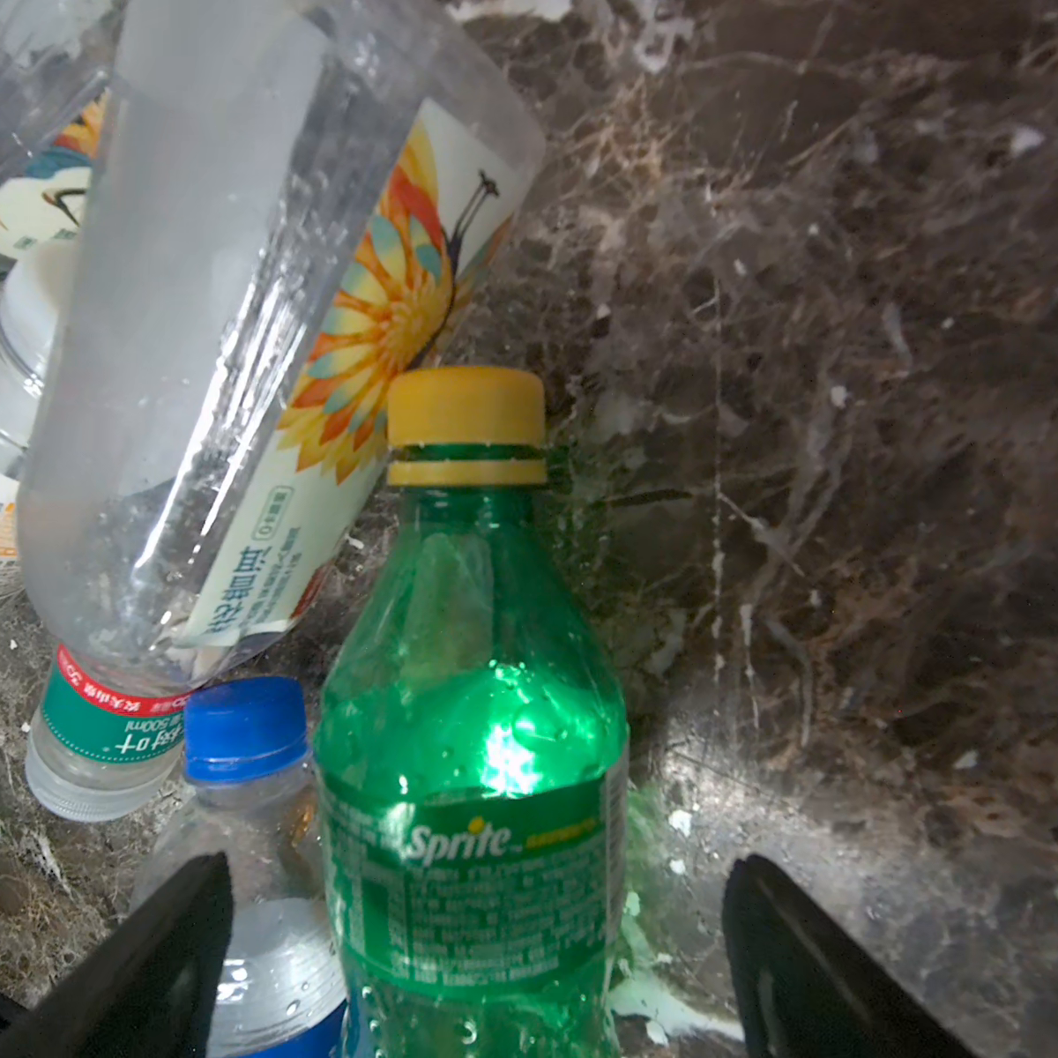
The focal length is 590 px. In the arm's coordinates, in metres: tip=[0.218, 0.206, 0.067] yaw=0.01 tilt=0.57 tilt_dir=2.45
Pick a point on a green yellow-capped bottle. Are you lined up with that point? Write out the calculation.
Green yellow-capped bottle: pixel (472, 736)
Spot straight below the gripper: (475, 883)
Gap right in the picture: about -0.003 m
Gap up in the picture: about 0.021 m
Picture right, in the arm's axes = (cos(yaw), sin(yaw)) = (cos(0.01), sin(0.01)) = (1.000, 0.010)
Picture up, in the arm's axes = (-sin(yaw), cos(yaw)) = (-0.010, 1.000)
Move = gap right * picture right + gap up * picture up = -0.003 * (1.000, 0.010) + 0.021 * (-0.010, 1.000) = (-0.003, 0.021) m
Target = tip + move = (0.218, 0.206) + (-0.003, 0.021) = (0.215, 0.227) m
Distance to move = sqrt((-0.003)^2 + 0.021^2) = 0.021 m
Lined up (within 0.02 m)? 0.021 >= 0.02, so no
